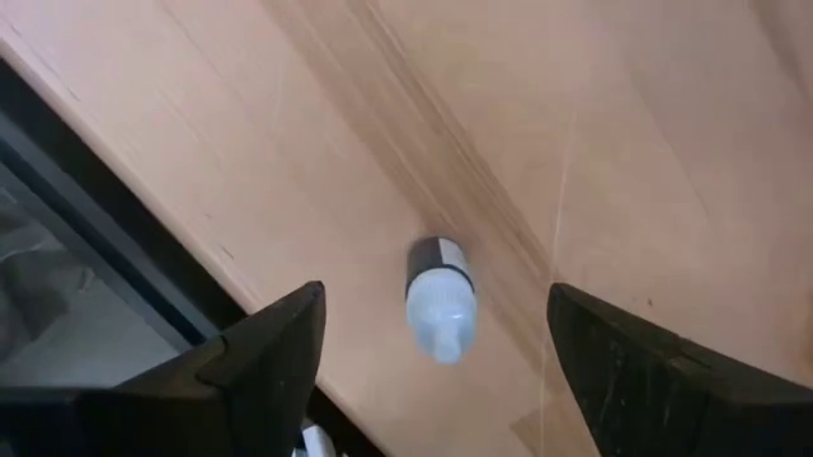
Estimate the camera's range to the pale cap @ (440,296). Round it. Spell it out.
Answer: Four inches
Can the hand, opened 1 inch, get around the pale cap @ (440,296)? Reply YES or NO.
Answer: YES
